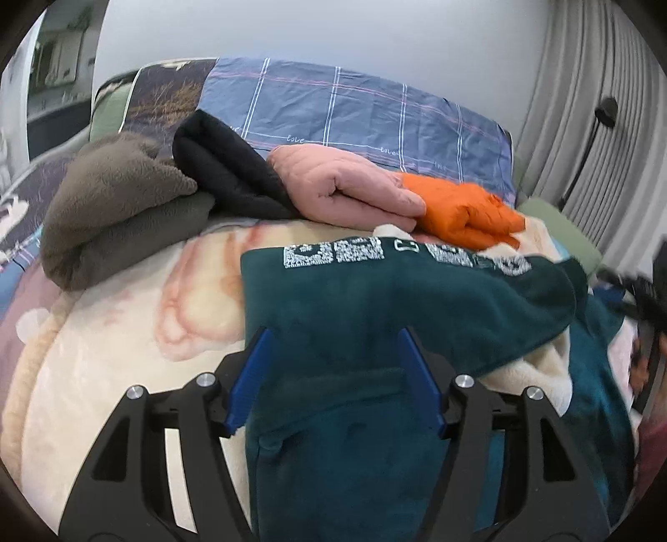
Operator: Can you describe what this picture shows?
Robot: A two-fingered gripper is held over a bed where a dark teal garment is spread out in front of a row of folded, bulky clothes.
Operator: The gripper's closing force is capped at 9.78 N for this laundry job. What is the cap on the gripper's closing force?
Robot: 9.78 N
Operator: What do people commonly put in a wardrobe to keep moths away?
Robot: Cedar blocks or mothballs
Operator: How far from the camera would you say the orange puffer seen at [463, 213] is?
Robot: 39 centimeters
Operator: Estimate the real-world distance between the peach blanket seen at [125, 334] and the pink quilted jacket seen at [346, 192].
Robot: 33 centimeters
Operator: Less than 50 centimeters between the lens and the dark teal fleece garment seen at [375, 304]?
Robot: Yes
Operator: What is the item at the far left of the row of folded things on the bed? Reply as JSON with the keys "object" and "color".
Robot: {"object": "folded fleecy garment", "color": "grey-brown"}
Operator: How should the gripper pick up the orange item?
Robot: Pinch a thick fold gently and lift it slowly so it stays folded.
